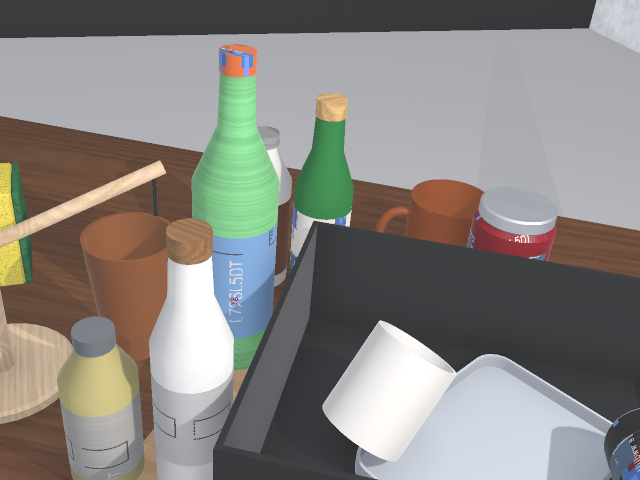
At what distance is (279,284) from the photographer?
822 millimetres

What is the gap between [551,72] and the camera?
3.768m

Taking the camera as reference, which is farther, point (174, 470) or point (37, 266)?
point (37, 266)

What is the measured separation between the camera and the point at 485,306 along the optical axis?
71.6cm

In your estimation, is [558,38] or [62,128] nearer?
[62,128]

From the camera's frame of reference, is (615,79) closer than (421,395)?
No

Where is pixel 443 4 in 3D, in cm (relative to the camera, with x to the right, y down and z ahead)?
(71.2, -135.8, 418.6)

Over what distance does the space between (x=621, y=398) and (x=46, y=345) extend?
0.553 meters

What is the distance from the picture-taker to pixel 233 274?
0.637 m

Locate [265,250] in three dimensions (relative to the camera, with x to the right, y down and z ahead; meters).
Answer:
(-0.048, 0.009, 0.640)

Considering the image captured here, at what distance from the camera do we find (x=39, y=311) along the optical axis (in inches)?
29.52

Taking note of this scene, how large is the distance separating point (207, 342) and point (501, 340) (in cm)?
35.4

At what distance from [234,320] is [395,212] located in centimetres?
24.4

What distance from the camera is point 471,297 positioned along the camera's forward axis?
0.714 m

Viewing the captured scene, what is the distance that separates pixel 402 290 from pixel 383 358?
166 millimetres

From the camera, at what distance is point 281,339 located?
2.027ft

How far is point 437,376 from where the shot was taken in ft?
1.857
